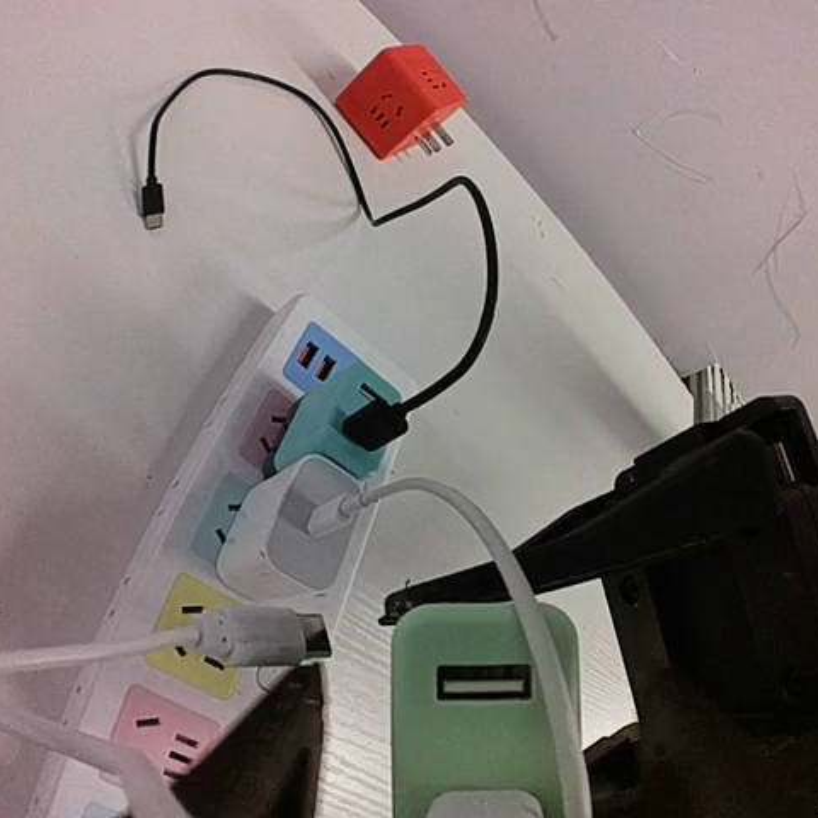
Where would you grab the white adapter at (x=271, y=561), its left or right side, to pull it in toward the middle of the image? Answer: right
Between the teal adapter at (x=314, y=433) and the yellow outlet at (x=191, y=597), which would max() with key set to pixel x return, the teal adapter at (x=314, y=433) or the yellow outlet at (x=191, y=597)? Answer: the teal adapter
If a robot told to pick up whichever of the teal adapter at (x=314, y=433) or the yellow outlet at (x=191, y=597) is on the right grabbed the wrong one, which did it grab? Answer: the yellow outlet
